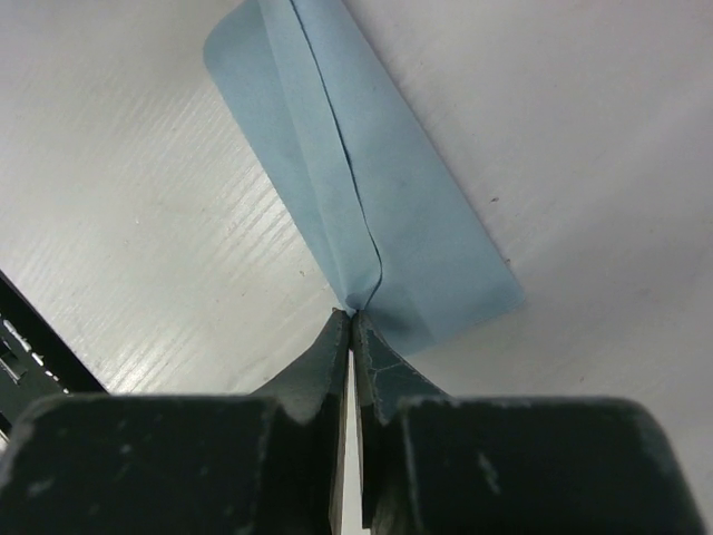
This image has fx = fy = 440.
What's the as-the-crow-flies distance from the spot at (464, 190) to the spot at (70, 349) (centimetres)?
Roughly 18.0 centimetres in a straight line.
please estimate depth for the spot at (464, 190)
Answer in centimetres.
14.1 centimetres or so.
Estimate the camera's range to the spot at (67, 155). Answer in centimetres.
Estimated at 17.6 centimetres.
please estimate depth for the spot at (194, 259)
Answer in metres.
About 0.169 metres from the camera.
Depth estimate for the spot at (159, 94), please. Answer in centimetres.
I'd say 16.2 centimetres.
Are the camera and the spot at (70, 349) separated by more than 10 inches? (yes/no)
No.
